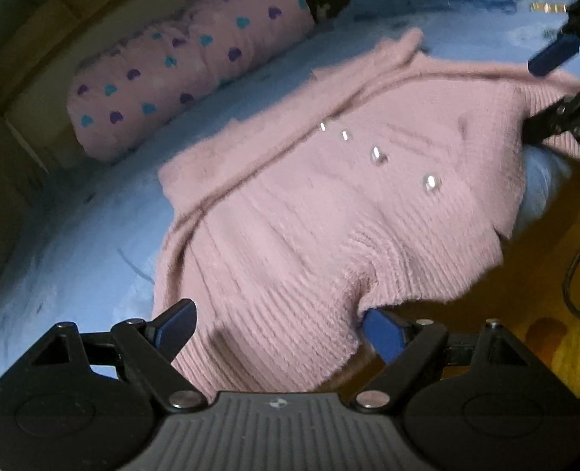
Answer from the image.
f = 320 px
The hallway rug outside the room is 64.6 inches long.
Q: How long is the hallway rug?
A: The hallway rug is 64.6 inches long.
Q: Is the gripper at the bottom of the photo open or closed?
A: The gripper is open.
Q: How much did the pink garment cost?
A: The photo can't show what the pink garment cost.
Q: i need the depth for the blue bedsheet at (80,261)
Use cm.
A: about 48.1 cm
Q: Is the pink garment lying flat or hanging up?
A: Lying mostly flat
